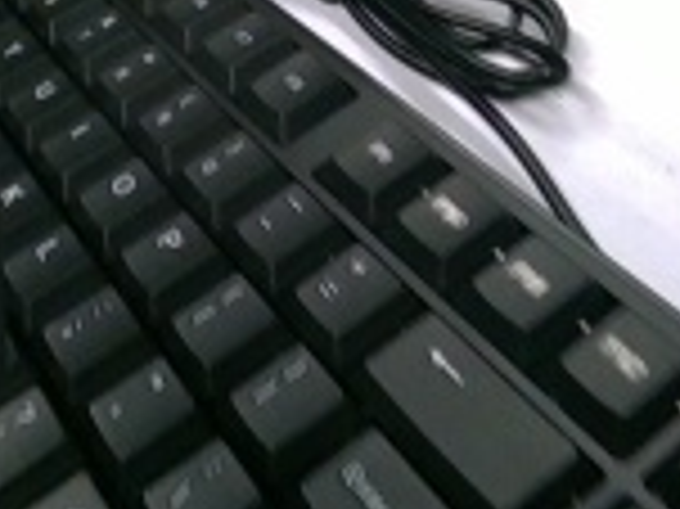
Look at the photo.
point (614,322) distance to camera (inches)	6.0
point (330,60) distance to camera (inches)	7.9
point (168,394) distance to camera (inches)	6.2
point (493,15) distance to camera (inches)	9.0
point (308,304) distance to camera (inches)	6.4
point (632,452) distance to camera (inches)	5.6
